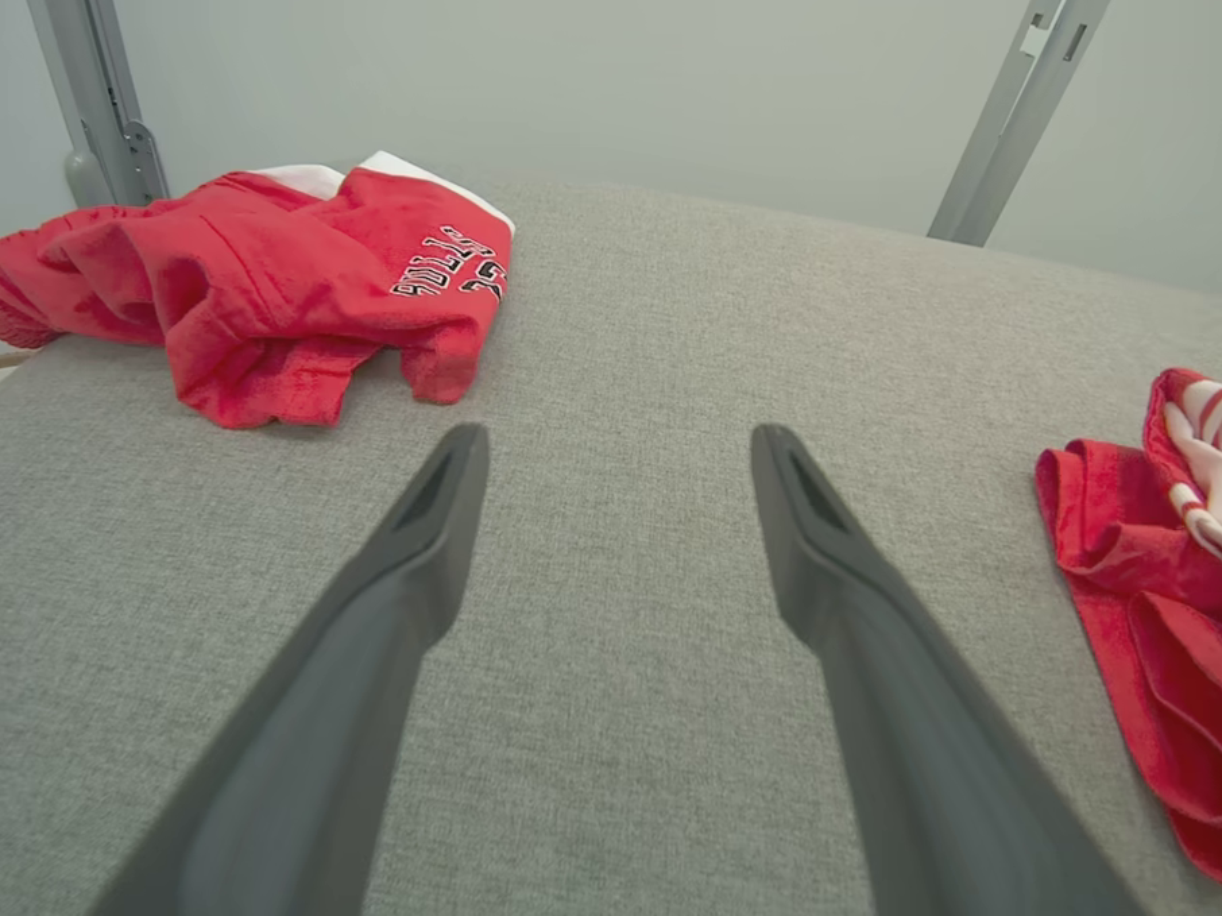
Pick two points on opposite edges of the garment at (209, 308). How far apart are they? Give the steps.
Real span: about 24.1 cm
Edge pixels: (0, 338), (506, 267)
Span in the image = sqrt((506 - 0)^2 + (338 - 267)^2) = 511 px
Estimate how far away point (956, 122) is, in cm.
70.6
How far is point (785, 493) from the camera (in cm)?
8.8
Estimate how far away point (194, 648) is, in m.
0.188
